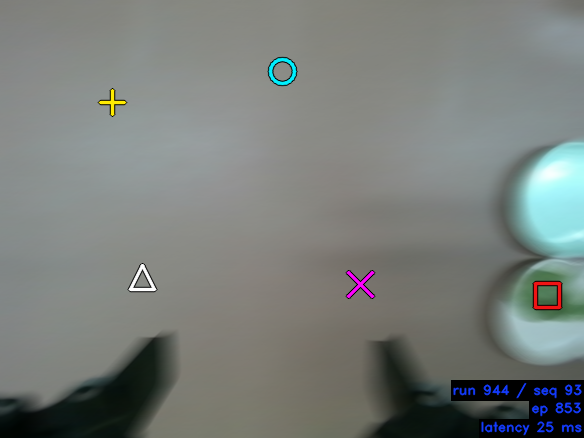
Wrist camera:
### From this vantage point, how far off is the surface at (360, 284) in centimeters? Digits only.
63.8

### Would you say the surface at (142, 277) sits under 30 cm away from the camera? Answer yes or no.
No

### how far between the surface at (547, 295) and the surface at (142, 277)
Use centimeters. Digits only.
73.0

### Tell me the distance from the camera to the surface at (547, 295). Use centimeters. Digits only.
63.4

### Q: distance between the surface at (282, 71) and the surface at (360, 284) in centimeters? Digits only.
39.2

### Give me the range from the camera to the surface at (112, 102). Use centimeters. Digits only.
58.4

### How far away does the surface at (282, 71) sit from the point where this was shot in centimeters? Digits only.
58.7

